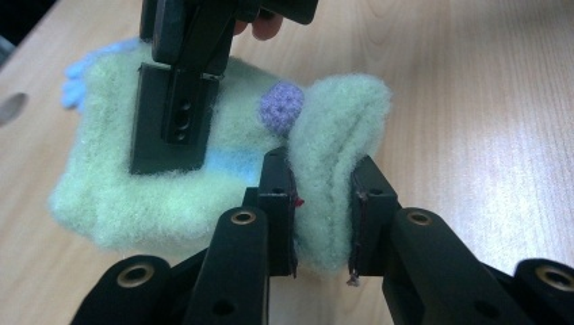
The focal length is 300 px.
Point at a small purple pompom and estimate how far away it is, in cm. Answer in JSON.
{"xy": [282, 100], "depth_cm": 9.8}
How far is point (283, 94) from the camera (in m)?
0.10
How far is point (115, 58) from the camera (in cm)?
9.9
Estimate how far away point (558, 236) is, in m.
0.12
